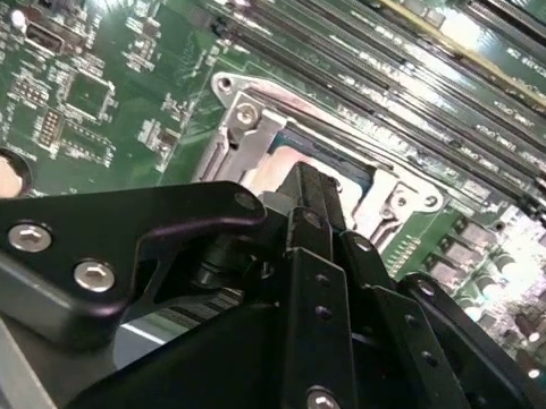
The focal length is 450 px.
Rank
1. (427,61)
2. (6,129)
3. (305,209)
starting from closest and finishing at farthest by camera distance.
(305,209), (427,61), (6,129)

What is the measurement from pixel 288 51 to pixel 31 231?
0.118m

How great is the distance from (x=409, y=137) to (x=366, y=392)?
11.8 cm

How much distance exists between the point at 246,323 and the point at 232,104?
0.107m

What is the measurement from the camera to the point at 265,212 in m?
0.113

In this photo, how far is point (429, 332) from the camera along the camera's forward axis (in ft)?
0.304

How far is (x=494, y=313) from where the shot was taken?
0.205 meters

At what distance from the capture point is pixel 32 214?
0.247ft

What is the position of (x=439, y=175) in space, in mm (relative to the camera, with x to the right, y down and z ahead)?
(67, -12, 179)

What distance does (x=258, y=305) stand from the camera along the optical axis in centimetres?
8.8

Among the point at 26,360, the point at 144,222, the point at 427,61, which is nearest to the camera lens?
the point at 26,360

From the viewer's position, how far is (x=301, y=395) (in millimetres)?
62

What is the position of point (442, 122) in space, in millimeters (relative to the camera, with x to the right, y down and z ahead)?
(64, -31, 170)

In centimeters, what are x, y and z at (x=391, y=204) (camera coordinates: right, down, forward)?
(4.8, 0.0, 18.1)

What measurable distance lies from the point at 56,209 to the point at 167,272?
3.2cm

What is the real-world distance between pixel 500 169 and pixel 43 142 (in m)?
0.185

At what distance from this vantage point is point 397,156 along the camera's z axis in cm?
17.7

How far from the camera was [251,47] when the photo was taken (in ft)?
0.537

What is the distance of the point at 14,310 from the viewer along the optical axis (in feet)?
0.220

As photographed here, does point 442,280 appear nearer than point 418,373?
No

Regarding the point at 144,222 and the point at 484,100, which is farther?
the point at 484,100

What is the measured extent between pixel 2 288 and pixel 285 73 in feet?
0.416

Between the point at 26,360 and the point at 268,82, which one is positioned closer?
the point at 26,360
